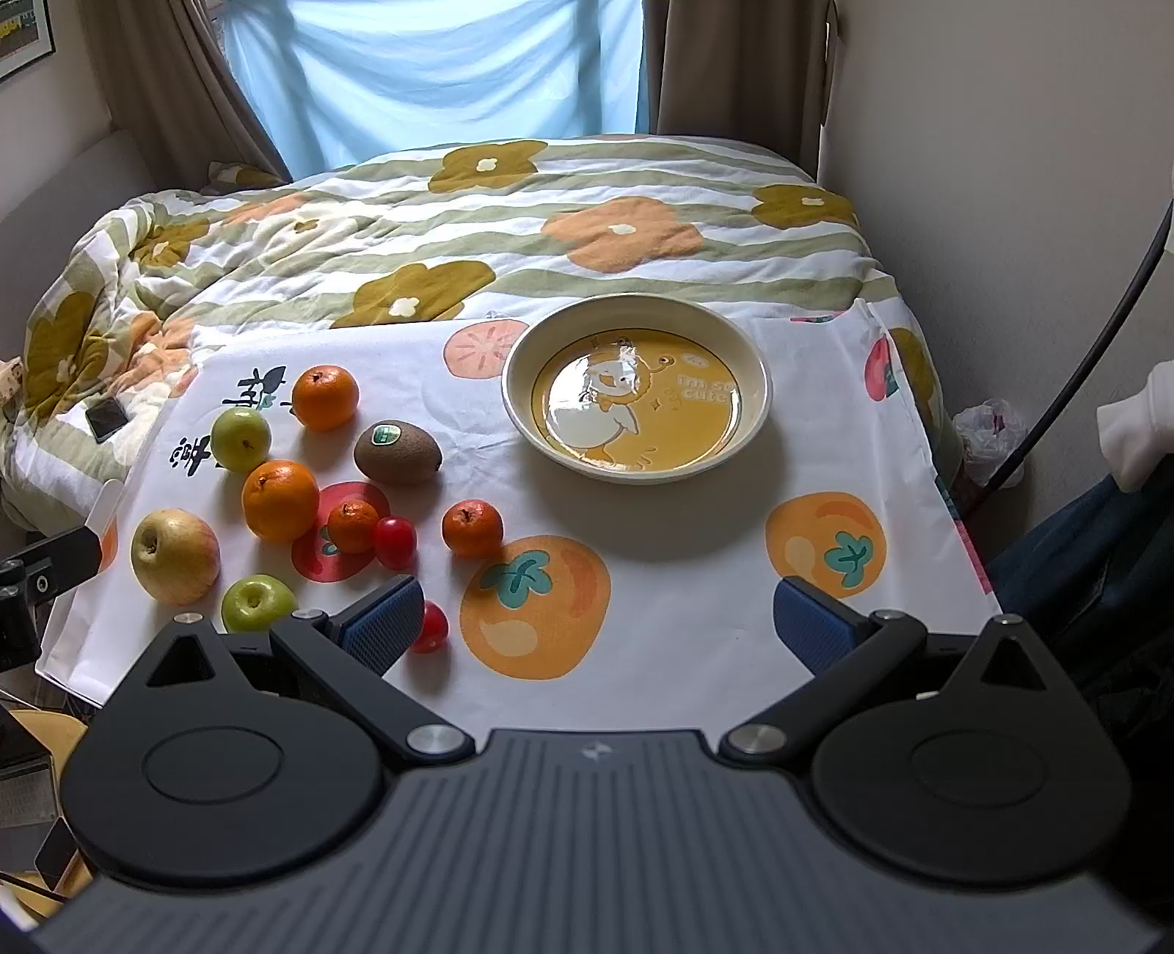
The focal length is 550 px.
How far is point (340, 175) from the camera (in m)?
1.183
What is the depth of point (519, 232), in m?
0.941
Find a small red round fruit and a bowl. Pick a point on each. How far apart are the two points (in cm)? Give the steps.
Small red round fruit: at (438, 637), depth ~ 29.0 cm
Bowl: at (629, 389), depth ~ 42.4 cm
Difference across the image ~ 19.3 cm
Depth difference = 42.4 - 29.0 = 13.4 cm
Distance = sqrt(difference across the image**2 + depth difference**2) = sqrt(19.3**2 + 13.4**2) = 23.5 cm
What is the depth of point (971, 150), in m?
0.692
